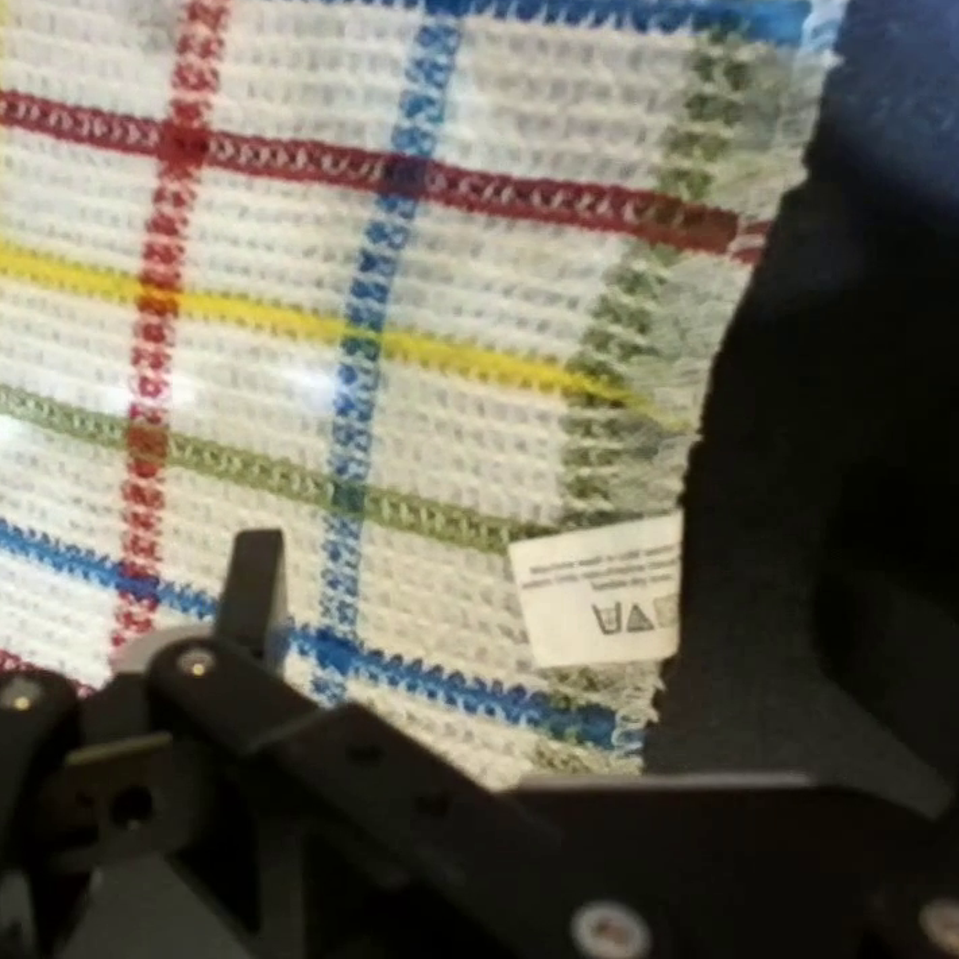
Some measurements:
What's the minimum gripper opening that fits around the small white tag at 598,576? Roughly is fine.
Something like 3 cm.
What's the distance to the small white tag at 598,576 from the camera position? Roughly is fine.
Roughly 16 cm.
